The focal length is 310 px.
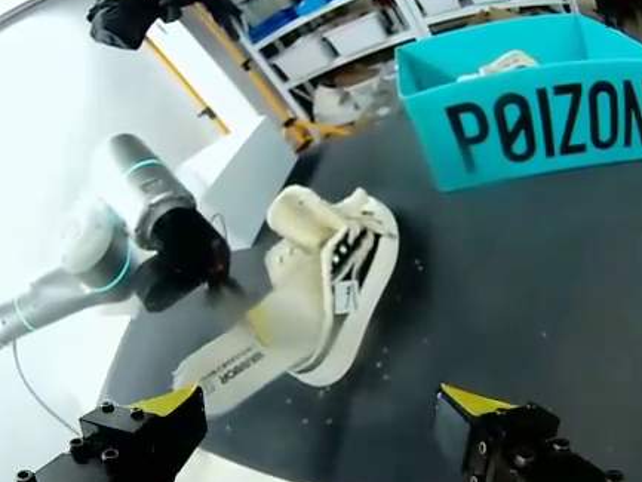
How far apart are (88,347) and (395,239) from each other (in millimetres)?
1552

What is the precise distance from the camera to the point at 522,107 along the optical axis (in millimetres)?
293

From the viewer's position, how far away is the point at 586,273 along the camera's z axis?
23.8cm

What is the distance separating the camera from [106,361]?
1030mm

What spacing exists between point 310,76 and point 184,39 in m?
1.017

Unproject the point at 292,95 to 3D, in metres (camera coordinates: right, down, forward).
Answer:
(-0.235, -1.238, 2.455)

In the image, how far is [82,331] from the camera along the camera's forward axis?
3.831 ft

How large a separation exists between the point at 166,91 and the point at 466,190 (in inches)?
84.58

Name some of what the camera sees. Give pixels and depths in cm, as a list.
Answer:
- shoe (337, 272): 33.1 cm
- shoebox (543, 116): 28.9 cm

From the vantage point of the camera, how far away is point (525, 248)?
300 millimetres

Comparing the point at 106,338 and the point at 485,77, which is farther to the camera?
the point at 106,338

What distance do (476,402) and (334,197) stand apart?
1.634ft

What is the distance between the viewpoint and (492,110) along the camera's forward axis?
0.311 meters

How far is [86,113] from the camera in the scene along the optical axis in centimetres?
133.2

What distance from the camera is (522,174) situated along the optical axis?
0.360 metres

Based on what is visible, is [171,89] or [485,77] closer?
[485,77]

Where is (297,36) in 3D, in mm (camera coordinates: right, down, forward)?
(-203, -1794, 2307)

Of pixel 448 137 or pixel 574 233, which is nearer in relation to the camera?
pixel 574 233
